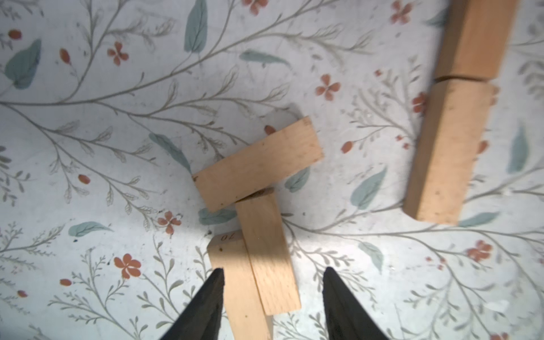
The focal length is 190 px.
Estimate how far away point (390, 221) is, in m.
0.13
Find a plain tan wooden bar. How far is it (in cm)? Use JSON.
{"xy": [289, 150], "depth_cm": 10.7}
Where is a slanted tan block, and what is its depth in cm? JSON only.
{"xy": [480, 20], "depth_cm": 9.5}
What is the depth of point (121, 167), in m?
0.12
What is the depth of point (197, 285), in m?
0.14
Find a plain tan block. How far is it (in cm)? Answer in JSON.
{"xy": [459, 99], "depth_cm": 10.0}
